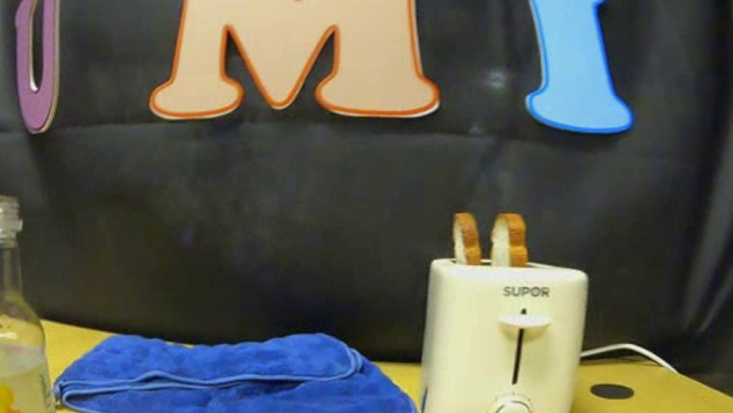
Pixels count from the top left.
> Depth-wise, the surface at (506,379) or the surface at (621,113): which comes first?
surface at (506,379)
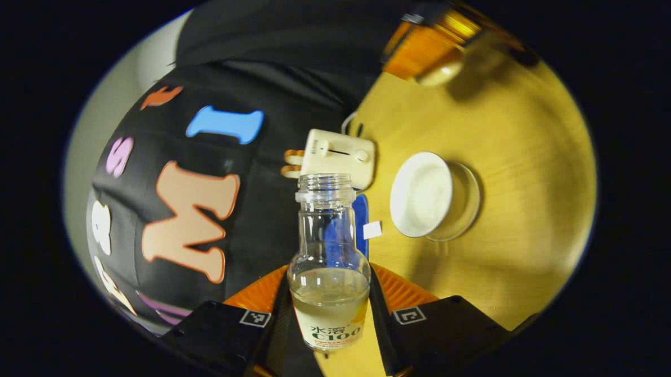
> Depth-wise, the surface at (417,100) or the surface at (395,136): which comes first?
surface at (417,100)
